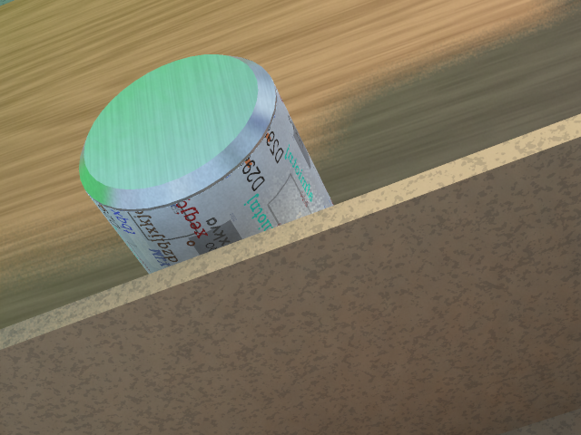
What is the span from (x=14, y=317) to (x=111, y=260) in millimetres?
53

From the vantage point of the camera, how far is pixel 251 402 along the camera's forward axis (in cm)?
26.4

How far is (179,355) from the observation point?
244 millimetres

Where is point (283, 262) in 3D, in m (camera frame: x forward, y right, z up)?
(0.224, -0.002, -0.011)

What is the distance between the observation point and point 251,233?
266 millimetres

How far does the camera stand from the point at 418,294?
0.789ft

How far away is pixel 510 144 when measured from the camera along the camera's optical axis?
8.48 inches

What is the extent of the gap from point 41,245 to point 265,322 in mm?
247

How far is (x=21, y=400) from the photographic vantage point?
24.8cm

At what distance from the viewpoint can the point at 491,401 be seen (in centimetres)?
28.1

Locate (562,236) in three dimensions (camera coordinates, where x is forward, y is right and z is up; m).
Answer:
(0.232, 0.070, -0.005)

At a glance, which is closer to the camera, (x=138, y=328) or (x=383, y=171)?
(x=138, y=328)

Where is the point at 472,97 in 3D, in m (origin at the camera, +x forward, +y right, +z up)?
(0.412, 0.084, 0.055)

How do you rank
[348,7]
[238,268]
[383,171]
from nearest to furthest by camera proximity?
[238,268], [383,171], [348,7]

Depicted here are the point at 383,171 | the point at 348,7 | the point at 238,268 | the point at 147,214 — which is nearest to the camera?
the point at 238,268

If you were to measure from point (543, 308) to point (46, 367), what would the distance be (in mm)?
138

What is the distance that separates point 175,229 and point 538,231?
0.101 metres

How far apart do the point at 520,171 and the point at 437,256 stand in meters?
0.032

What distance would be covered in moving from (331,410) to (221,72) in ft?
0.357

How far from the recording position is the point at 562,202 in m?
0.223

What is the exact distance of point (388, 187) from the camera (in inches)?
8.69

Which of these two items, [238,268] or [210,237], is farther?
[210,237]
